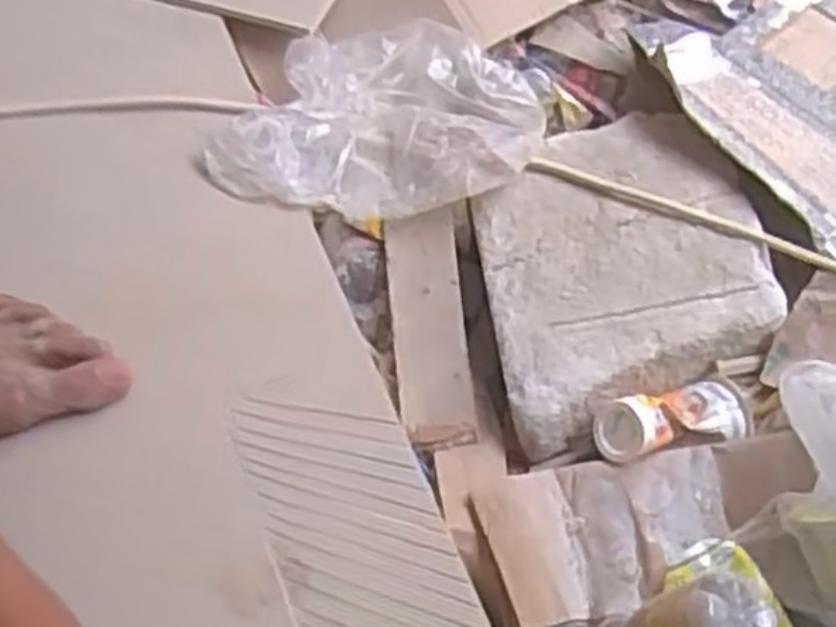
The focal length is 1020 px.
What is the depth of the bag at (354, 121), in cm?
79.2
